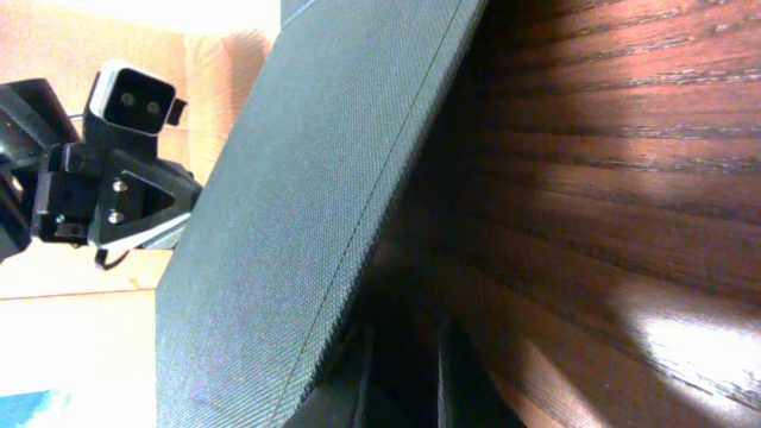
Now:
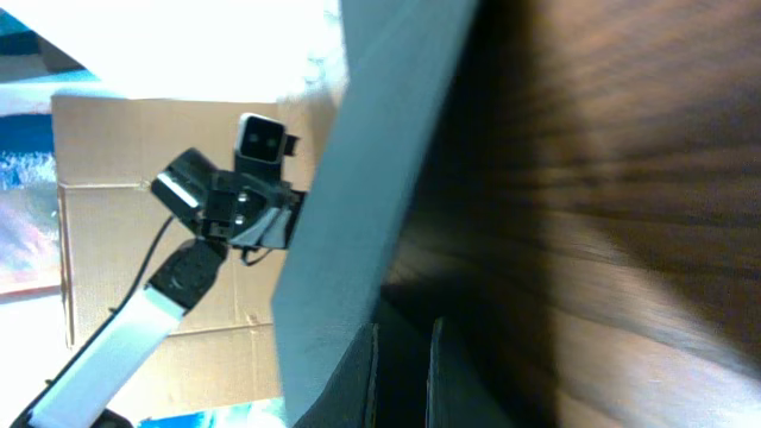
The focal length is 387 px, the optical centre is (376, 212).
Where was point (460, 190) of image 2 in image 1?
[463, 158]
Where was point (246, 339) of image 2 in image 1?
[121, 305]
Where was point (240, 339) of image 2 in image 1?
[113, 304]
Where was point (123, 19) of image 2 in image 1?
out of view
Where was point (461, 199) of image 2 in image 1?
[463, 170]
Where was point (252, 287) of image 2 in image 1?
hidden
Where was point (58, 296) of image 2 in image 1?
out of view
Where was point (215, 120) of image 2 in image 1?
[98, 38]
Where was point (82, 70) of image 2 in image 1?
out of view
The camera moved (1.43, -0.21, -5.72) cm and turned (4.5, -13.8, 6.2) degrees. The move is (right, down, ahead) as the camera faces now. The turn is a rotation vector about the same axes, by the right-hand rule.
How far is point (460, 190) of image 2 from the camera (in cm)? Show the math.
Match in image 1: (463, 158)
Lens distortion: small
Without the rotation = (463, 158) rotated by (-4.5, 13.8, -6.2) degrees = (562, 170)
Shift in x = 562 - 460 = 102 px
Pixels from centre = 562 - 376 = 186 px
Depth = (focal length * move right - pixels from centre * move ahead) / shift = (387 * 1.43 - 186 * (-5.72)) / 102 = (553.41 - (-1063.92)) / 102 = 1617.33 / 102 = 15.9 cm
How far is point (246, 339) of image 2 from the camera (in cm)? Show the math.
Match in image 1: (121, 305)
Lens distortion: small
Without the rotation = (121, 305) rotated by (-4.5, 13.8, -6.2) degrees = (246, 345)
Shift in y = 345 - 339 = 6 px, too small to triangulate
Depth: about 103.6 cm
